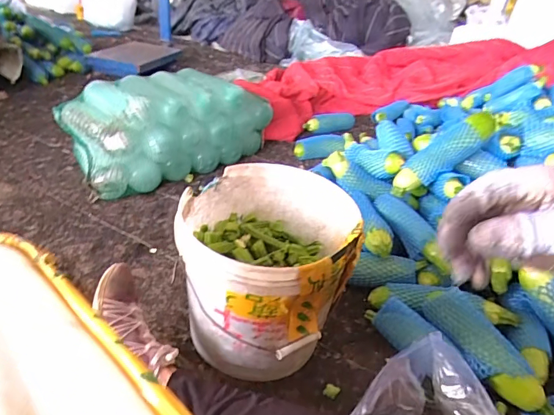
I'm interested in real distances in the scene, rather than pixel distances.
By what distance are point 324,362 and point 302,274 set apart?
255 millimetres

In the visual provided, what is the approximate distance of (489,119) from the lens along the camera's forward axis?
953mm

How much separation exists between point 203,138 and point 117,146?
24.1 cm

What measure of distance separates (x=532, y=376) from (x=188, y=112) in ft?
2.898

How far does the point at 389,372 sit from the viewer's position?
1.310ft

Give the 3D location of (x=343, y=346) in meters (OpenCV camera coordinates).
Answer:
(0.112, 0.236, 0.719)

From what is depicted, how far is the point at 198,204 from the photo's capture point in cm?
65.0

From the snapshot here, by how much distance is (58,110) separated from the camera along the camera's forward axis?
42.25 inches

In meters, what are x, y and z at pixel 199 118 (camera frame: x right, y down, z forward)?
(-0.205, -0.234, 1.089)

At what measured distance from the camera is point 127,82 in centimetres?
111.7

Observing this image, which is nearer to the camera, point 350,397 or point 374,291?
point 350,397

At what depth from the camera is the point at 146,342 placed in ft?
1.786

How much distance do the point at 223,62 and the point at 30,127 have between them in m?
1.270

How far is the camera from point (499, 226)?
0.276 metres

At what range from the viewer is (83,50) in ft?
6.364

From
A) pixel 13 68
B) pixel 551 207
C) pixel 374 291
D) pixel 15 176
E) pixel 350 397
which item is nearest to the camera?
pixel 551 207

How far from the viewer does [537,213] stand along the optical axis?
0.929ft

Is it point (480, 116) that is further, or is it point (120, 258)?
point (480, 116)

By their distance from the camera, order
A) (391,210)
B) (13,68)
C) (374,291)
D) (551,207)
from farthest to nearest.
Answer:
(13,68) > (391,210) > (374,291) > (551,207)

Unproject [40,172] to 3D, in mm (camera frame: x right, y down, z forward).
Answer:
(-634, -94, 1081)

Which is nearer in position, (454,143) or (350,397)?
(350,397)

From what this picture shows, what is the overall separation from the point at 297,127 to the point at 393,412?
1.159 meters

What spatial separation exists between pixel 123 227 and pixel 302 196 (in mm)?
439
